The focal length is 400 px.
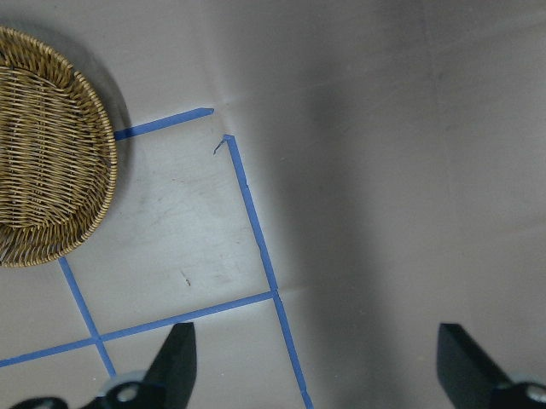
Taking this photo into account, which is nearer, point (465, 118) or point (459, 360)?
point (459, 360)

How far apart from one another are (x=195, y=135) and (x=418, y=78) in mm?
256

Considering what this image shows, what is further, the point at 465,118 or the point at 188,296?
the point at 188,296

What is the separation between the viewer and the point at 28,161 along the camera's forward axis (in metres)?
0.444

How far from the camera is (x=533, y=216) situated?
493 mm

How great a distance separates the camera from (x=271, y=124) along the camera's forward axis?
0.449 metres

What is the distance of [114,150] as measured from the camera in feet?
1.350

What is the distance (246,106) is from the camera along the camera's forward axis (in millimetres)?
442

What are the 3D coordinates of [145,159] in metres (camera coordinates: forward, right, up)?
(0.454, -0.154, 0.051)

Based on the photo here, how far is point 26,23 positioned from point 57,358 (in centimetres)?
40.7

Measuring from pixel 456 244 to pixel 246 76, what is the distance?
327 millimetres

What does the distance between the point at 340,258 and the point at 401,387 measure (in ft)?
0.710

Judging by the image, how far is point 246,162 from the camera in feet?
1.509

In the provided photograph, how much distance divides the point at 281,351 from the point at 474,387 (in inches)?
17.76

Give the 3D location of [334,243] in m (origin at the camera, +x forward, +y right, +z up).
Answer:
(0.492, 0.067, -0.048)

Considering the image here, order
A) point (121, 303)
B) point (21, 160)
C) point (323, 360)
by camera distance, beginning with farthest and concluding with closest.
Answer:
point (323, 360) → point (121, 303) → point (21, 160)

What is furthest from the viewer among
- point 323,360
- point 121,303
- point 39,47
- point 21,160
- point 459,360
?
point 323,360

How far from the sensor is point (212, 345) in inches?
20.68

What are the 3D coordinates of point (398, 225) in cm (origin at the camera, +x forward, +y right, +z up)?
(48.9, 14.5, -2.6)

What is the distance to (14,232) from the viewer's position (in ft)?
1.512

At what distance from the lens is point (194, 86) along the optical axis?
0.434 metres

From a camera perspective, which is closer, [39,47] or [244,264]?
[39,47]

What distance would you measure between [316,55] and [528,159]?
0.926 ft
